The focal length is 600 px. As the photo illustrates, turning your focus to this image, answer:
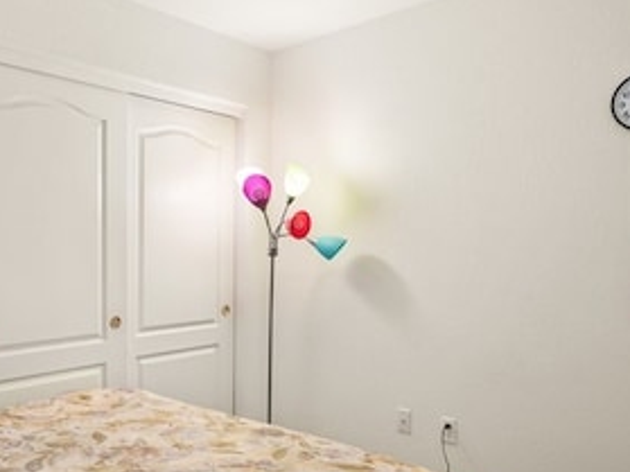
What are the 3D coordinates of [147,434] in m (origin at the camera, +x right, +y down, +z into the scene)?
(-0.52, 0.61, 1.75)

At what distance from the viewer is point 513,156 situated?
276cm

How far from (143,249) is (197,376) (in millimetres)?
780

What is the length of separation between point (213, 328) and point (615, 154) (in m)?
2.05

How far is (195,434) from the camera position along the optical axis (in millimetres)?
1760

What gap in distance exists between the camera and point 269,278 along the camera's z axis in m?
3.48

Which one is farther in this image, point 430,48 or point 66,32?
point 430,48

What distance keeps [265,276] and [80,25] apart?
166 cm

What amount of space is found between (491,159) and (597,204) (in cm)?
47

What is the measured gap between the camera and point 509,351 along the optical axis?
2.74 metres

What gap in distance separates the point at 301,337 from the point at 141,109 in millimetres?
1522

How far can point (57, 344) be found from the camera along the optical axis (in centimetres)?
249

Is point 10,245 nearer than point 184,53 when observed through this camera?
Yes

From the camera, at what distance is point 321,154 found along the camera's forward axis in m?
3.36

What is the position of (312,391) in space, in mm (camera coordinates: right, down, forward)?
(-36, 876, 3349)

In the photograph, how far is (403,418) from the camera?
3013mm

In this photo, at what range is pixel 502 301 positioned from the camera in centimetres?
277

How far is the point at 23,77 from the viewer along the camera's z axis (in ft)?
7.79

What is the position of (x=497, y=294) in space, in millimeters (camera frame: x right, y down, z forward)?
(778, 266, 2780)

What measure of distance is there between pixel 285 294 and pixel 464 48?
1570 millimetres

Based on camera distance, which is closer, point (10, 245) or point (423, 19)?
point (10, 245)
